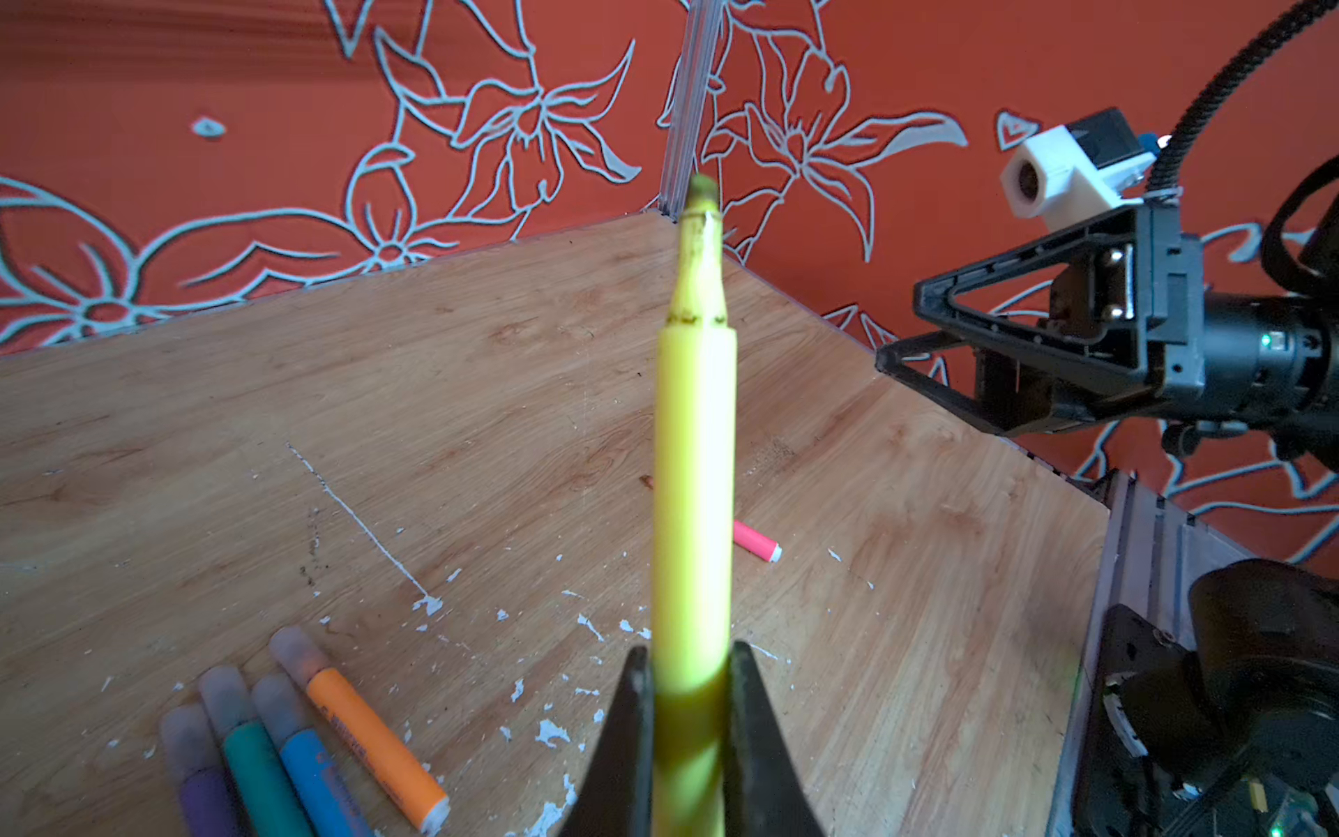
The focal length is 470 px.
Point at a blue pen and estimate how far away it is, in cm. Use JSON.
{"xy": [332, 809], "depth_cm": 21.8}
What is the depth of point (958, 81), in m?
0.52
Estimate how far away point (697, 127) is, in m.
0.76
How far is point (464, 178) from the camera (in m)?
0.57
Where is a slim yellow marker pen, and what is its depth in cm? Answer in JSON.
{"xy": [694, 367], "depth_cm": 8.2}
